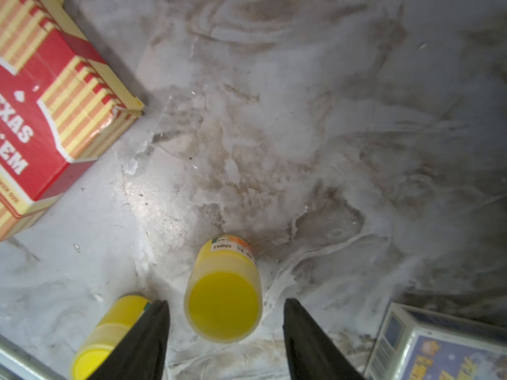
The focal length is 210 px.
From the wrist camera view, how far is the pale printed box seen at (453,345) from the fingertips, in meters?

0.112

